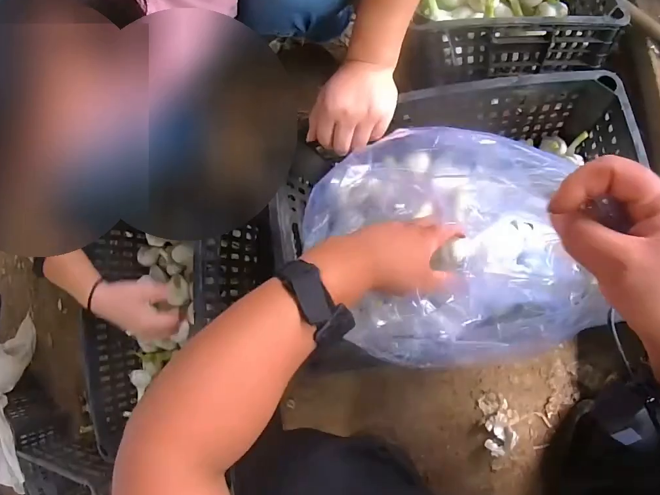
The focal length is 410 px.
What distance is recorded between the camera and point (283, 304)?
28.4 cm

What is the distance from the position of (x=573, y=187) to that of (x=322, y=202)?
0.249 m

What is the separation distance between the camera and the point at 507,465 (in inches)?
21.90

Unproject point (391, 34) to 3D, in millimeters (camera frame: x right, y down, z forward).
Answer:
(50, -237, 402)

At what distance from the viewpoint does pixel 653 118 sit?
0.470 m

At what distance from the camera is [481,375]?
0.588 m

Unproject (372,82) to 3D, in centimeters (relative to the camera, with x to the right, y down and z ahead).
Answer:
(3.6, -18.2, 42.1)

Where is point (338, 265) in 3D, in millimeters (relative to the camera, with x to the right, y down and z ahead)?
(7, 13, 306)

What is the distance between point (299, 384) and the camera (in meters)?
0.676

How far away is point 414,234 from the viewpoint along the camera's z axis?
1.250 feet

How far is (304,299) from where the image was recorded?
0.280 meters

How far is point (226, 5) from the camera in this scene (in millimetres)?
390

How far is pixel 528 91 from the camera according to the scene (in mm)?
412
